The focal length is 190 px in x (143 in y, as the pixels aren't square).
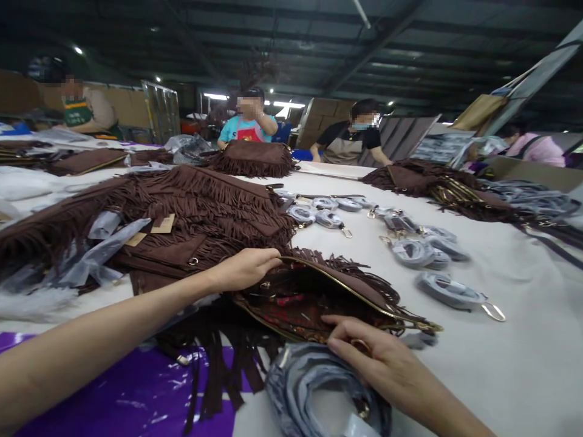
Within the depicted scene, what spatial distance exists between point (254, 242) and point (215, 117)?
603mm

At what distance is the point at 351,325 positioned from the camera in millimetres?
265

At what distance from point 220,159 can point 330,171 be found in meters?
0.739

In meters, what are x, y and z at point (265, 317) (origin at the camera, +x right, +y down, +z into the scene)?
(-0.041, 0.195, 0.282)

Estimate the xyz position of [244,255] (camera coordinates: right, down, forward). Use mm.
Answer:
(-71, 74, 277)

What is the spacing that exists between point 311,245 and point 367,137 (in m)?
1.721

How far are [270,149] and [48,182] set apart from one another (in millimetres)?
901

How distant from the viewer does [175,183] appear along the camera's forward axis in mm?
429

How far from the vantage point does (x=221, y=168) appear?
0.943m

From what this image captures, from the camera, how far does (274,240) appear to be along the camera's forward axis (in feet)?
1.572

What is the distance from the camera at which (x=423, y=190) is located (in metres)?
1.175

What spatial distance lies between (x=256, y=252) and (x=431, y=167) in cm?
129.4

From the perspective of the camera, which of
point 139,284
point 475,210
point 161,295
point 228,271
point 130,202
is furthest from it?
point 475,210

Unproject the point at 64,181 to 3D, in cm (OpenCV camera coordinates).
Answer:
(-76.2, -16.5, 50.0)

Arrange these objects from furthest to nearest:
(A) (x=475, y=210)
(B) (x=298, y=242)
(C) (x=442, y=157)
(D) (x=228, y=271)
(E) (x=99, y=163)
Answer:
(C) (x=442, y=157), (A) (x=475, y=210), (E) (x=99, y=163), (B) (x=298, y=242), (D) (x=228, y=271)

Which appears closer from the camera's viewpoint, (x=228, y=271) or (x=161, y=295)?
(x=161, y=295)

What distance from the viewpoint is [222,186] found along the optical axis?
19.64 inches

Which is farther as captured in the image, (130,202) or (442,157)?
(442,157)

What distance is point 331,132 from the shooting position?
178.2 centimetres

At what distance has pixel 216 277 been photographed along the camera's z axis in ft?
0.766

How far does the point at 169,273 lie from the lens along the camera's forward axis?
0.308m

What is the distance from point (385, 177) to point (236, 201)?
1.094 metres

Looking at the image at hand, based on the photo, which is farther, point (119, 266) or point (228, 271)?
point (119, 266)
